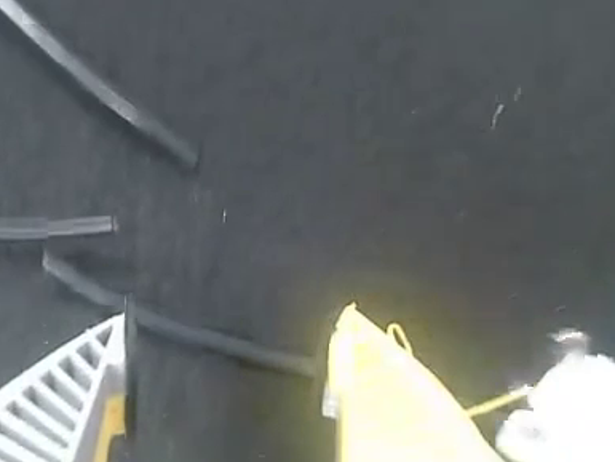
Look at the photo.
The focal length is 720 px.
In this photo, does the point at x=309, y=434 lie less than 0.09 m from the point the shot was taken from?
No.
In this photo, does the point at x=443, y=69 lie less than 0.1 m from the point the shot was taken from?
No.
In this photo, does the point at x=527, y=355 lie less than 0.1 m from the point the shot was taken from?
No.
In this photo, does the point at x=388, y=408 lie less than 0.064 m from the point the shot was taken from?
No.
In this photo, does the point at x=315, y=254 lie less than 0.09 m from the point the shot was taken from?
No.
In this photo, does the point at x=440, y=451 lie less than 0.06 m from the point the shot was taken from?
No.
